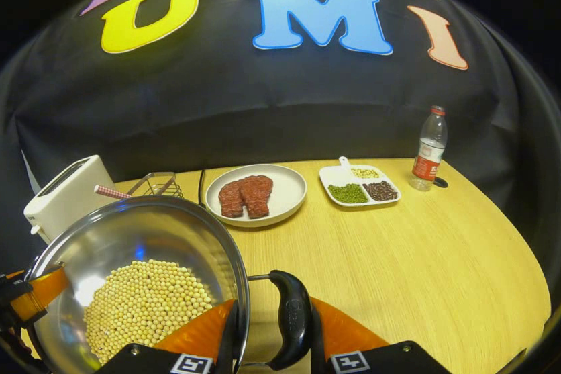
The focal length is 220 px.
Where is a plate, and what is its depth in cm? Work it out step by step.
Pixel: (290, 184)
Edges: (205, 195), (304, 195)
Apparent span = 304 − 205 = 99 px
Real span ≈ 20.1 cm
Distance = focal length × real span ÷ apparent span = 220 × 20.1 ÷ 99 = 44.7 cm
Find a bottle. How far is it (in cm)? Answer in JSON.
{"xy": [433, 132], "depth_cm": 32.9}
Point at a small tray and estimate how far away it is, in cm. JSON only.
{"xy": [337, 176], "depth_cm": 47.1}
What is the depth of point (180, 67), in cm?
38.4
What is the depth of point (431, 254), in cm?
27.8
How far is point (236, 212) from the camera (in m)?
0.387
